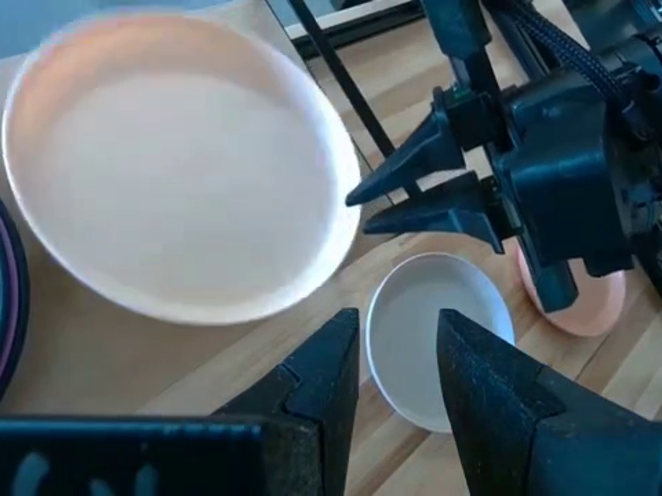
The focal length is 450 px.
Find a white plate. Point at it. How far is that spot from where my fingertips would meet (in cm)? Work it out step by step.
Where the fingertips would meet: at (404, 330), depth ≈ 11.0 cm
White plate: at (181, 159), depth ≈ 26.5 cm
Ahead = object depth − fingertip depth = 26.5 − 11.0 = 15.5 cm
Right of the fingertips ≈ -11.8 cm
Down from the fingertips ≈ -7.4 cm
Total distance = √(ahead² + right² + down²) = √(15.5² + (-11.8)² + (-7.4)²) = 20.8 cm
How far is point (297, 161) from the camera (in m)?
0.30
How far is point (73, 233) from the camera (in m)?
0.21
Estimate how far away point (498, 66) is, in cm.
63.7
